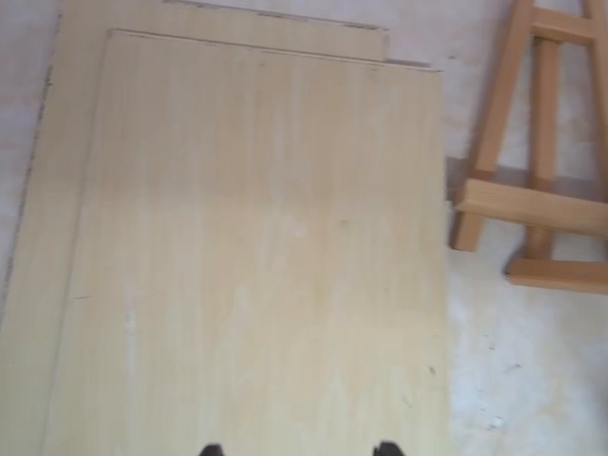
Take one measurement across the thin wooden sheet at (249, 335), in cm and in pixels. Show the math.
True size ≈ 30.6 cm
Opposite edges: (64, 313), (446, 360)
Apparent size = √((446 - 64)² + (360 - 313)²) = 385 px
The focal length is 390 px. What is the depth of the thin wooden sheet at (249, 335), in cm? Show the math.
Distance from the camera = focal length × true size / apparent size = 390 × 30.6 / 385 = 31.0 cm
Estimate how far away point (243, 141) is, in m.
0.345
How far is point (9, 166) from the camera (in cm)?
33.3
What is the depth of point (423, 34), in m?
0.406
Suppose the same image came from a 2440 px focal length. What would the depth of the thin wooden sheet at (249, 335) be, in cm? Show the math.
Distance from the camera = focal length × true size / apparent size = 2440 × 30.6 / 385 = 193.9 cm
